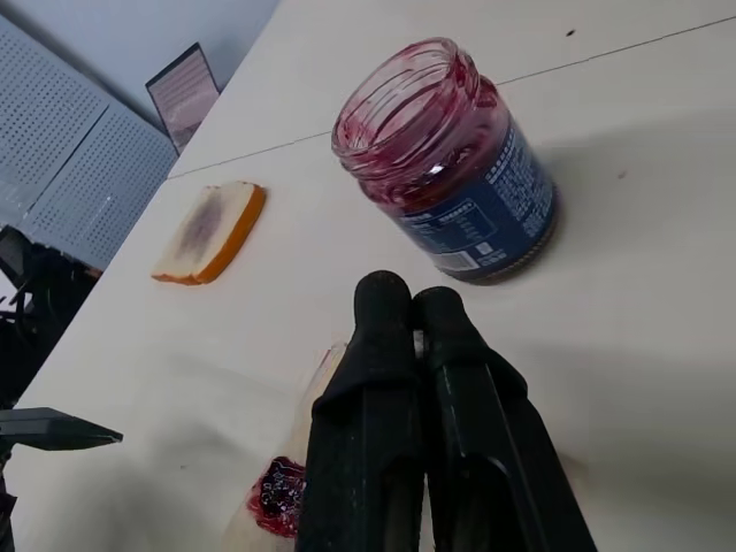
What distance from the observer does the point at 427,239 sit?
0.574ft

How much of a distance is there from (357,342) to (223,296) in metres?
0.288

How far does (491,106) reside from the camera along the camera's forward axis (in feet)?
0.497

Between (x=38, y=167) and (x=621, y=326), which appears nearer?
(x=621, y=326)

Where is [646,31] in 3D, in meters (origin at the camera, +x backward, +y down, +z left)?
(-0.208, -0.113, -0.133)

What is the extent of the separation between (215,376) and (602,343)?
0.233 meters

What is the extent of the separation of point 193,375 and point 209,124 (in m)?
0.482

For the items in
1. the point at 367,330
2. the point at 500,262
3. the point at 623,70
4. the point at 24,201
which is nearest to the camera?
the point at 367,330

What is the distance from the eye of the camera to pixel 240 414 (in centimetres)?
25.6

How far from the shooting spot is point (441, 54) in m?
0.152

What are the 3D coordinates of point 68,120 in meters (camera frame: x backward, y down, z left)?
(-1.367, -0.474, 0.905)

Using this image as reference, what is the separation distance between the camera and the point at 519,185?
0.528 feet

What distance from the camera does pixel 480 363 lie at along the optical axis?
0.071m

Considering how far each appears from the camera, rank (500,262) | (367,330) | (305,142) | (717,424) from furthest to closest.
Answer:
(305,142)
(500,262)
(717,424)
(367,330)

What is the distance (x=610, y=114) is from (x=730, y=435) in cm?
13.9

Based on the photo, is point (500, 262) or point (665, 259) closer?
point (665, 259)

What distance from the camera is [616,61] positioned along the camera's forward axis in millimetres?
210

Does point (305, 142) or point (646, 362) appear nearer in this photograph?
point (646, 362)

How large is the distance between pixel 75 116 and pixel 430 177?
1597 millimetres

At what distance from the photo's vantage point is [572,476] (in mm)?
134

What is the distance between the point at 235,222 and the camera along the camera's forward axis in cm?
37.8

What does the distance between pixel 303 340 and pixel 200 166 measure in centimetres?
41.9

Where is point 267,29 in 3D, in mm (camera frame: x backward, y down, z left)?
(-763, -419, 163)
